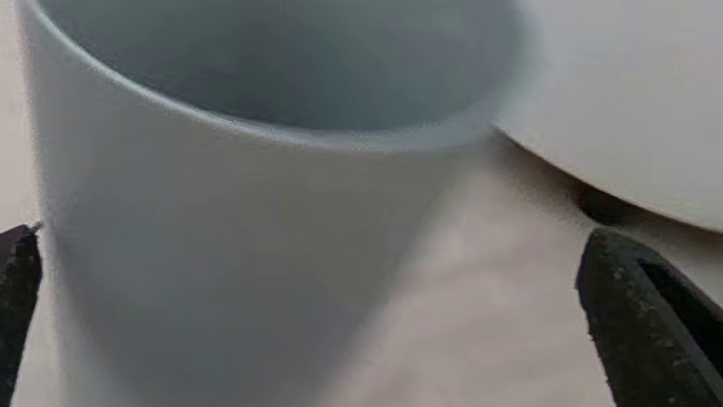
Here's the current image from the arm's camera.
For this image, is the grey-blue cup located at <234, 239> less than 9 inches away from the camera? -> Yep.
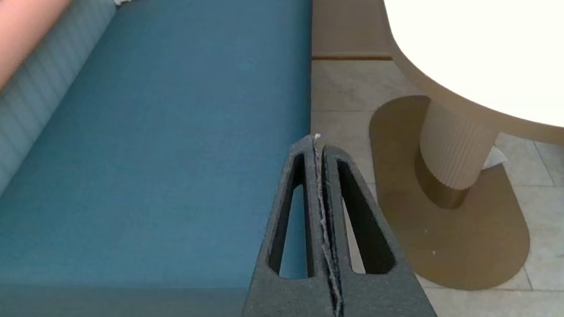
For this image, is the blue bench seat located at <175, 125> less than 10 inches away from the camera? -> Nope.
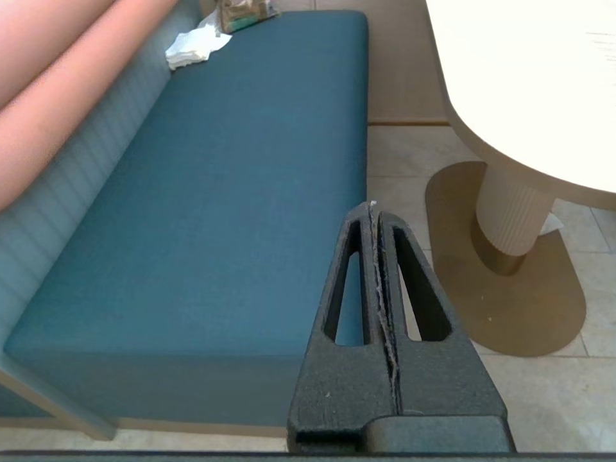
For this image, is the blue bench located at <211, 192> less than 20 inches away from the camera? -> Nope.
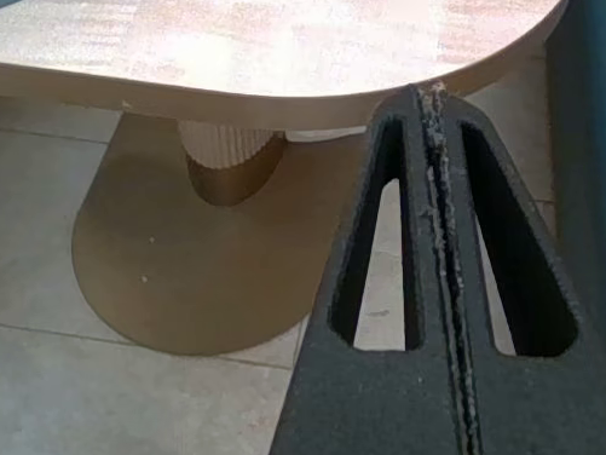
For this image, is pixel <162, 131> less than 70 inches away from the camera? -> Yep.
